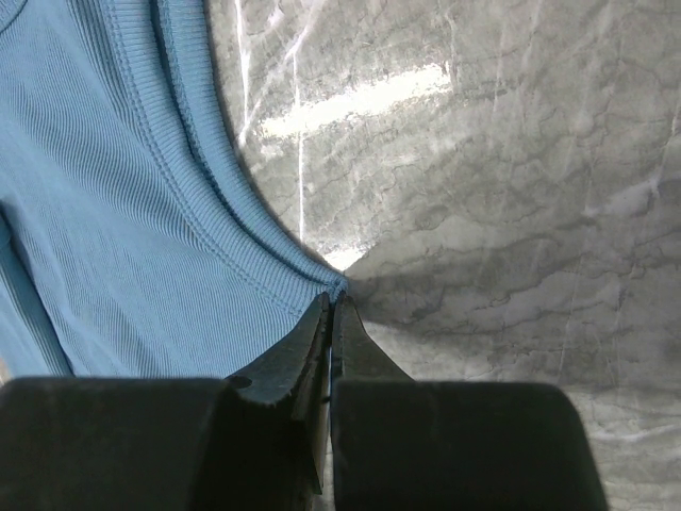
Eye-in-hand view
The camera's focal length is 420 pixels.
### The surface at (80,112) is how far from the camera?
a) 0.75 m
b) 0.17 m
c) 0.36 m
b) 0.17 m

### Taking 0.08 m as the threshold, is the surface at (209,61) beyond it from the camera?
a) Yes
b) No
a) Yes

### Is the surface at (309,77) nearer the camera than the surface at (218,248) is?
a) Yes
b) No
a) Yes

